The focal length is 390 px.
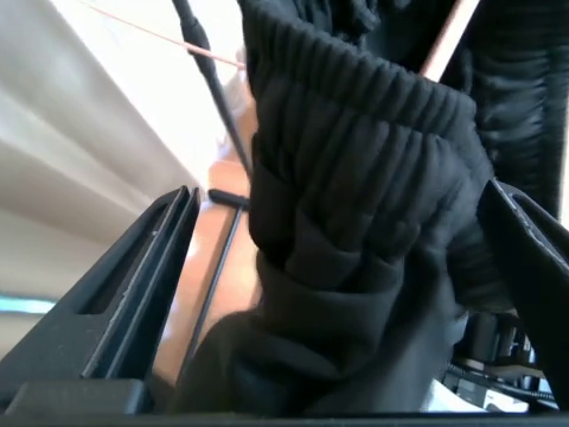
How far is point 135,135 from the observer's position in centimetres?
85.7

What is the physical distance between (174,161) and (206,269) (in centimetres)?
41.0

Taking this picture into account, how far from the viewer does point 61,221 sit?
2.552ft

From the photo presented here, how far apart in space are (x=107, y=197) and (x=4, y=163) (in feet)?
0.72

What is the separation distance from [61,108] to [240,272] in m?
0.72

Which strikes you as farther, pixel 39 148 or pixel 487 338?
pixel 487 338

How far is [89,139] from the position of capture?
0.80m

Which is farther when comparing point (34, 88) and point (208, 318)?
point (208, 318)

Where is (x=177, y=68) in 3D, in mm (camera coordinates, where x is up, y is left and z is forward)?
(357, 260, 967)

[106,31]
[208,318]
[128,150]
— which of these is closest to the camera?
[106,31]

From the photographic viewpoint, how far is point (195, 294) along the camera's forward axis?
1.26m

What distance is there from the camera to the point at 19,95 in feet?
2.04

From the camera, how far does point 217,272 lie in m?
1.27

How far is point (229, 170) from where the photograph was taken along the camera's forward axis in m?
1.37

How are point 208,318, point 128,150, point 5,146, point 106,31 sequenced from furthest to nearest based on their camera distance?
point 208,318 → point 128,150 → point 106,31 → point 5,146

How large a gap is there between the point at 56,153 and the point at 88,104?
0.11 metres

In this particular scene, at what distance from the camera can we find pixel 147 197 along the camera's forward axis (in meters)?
1.08

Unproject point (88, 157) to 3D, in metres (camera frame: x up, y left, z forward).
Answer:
(0.116, 0.401, 0.824)

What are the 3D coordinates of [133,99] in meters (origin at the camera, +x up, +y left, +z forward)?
(0.225, 0.294, 0.778)

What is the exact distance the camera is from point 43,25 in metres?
0.56

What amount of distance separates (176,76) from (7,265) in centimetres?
57.2

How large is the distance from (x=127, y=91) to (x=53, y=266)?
1.152 feet

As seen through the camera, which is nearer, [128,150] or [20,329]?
[20,329]
